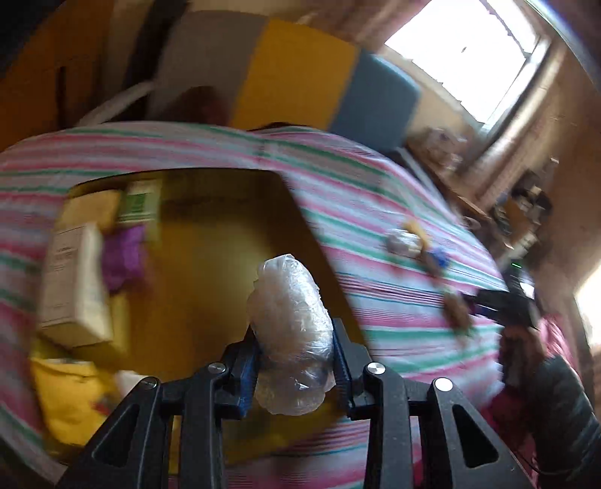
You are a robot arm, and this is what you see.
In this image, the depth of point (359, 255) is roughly 13.3 inches.
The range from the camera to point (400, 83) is 28.1 inches.
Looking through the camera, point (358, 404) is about 2.5 inches away.
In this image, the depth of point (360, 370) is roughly 3.0 inches.
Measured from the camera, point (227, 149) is 14.6 inches away.
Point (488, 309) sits 13.4 inches from the camera.
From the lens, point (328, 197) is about 15.6 inches away.
